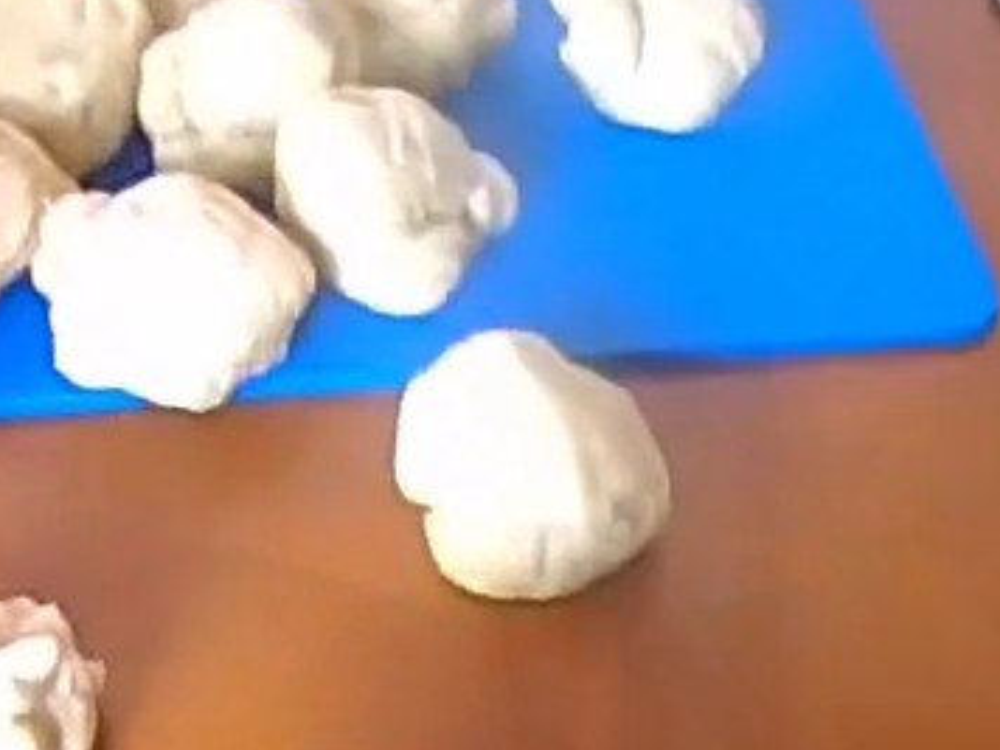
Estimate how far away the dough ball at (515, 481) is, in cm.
40.1
